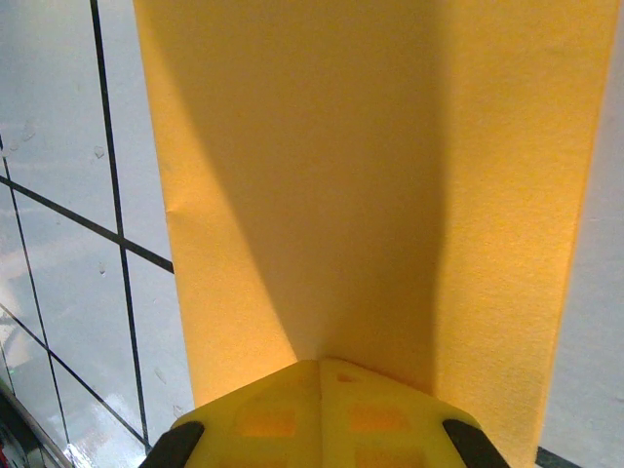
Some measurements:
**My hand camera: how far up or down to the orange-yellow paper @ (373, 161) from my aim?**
53 millimeters up

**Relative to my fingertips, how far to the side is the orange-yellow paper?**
9 millimeters right

